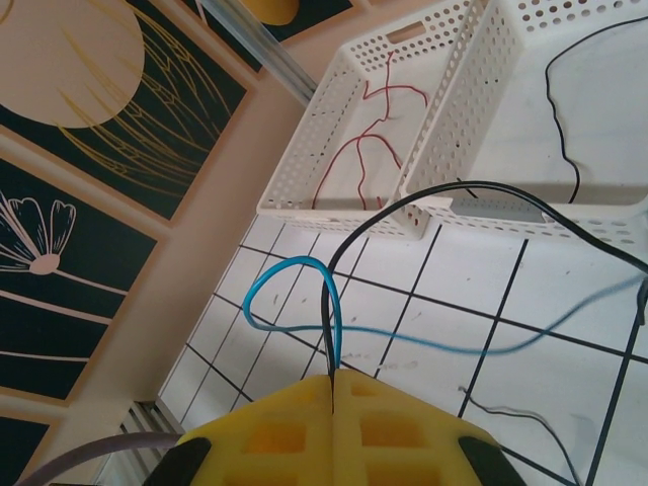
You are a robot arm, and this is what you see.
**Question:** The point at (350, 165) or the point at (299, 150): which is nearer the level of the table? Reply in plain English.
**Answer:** It's the point at (350, 165).

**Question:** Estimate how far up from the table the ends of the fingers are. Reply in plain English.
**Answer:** The drop is 282mm.

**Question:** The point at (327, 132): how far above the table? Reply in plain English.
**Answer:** It's 28mm up.

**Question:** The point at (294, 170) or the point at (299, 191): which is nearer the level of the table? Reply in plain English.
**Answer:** It's the point at (299, 191).

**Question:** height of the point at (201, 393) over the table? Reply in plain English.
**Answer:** It's 0mm up.

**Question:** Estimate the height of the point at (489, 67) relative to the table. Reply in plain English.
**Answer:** It's 41mm up.

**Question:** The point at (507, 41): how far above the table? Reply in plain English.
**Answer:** It's 33mm up.

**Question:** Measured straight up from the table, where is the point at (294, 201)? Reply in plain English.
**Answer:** It's 27mm up.

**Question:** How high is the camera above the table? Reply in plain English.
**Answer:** It's 356mm up.

